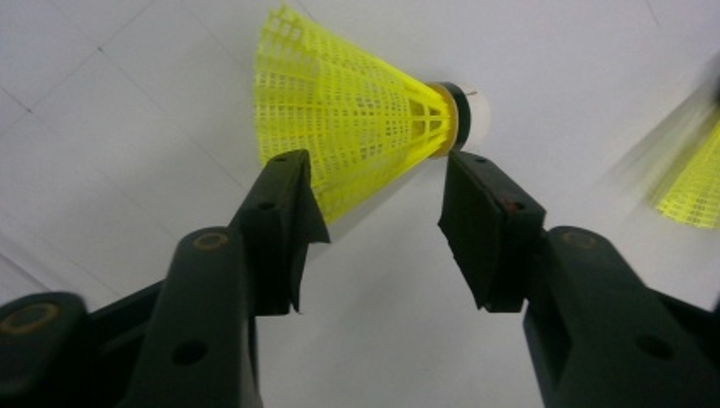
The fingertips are 3.9 centimetres off the work surface.
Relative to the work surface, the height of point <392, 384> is 0.0 centimetres.
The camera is 14.1 centimetres above the work surface.
